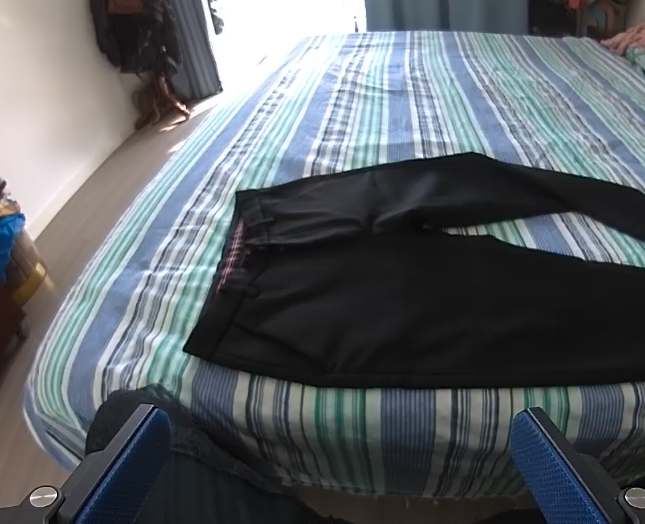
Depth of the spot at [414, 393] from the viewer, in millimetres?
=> 368 millimetres.
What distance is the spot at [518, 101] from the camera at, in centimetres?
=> 93 centimetres.
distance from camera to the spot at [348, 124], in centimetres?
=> 88 centimetres.
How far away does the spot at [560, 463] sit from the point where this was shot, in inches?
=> 3 inches.
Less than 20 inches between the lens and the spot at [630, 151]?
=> No.
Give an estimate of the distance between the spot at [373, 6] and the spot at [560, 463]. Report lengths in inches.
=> 105 inches.
